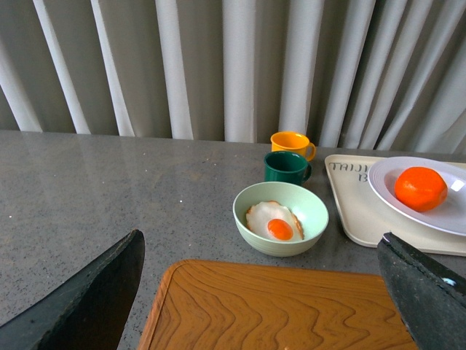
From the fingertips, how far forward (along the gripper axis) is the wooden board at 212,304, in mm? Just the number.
129

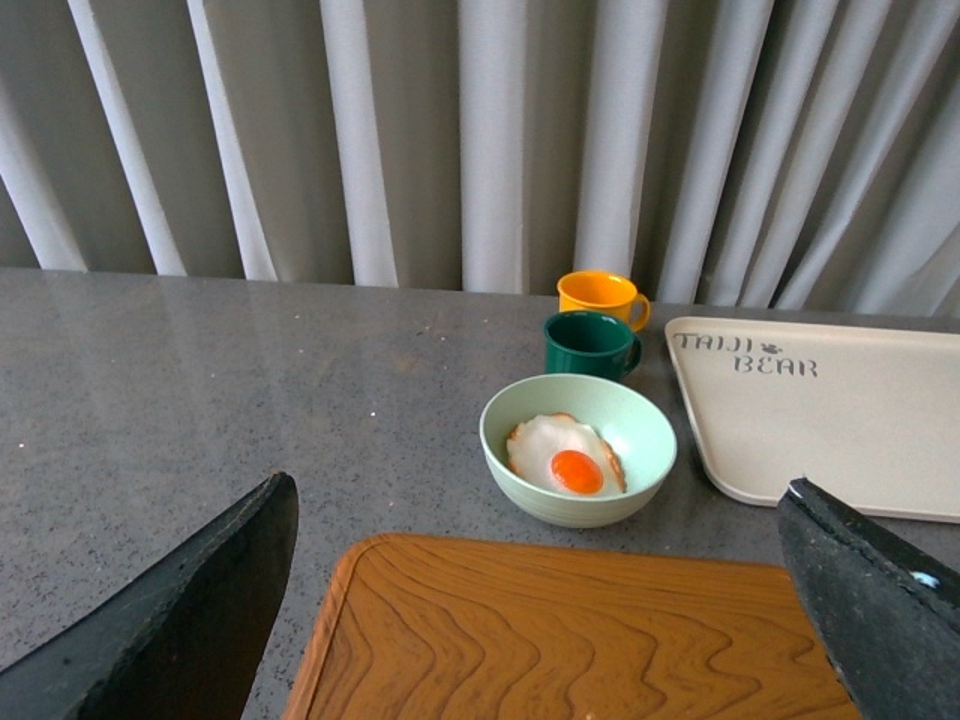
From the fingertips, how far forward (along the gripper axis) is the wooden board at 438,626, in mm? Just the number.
129

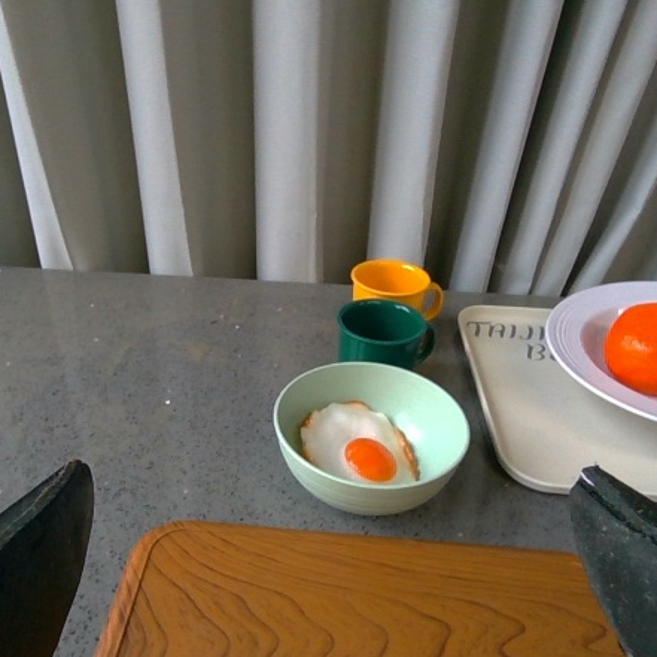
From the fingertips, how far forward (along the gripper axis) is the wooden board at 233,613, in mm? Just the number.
130

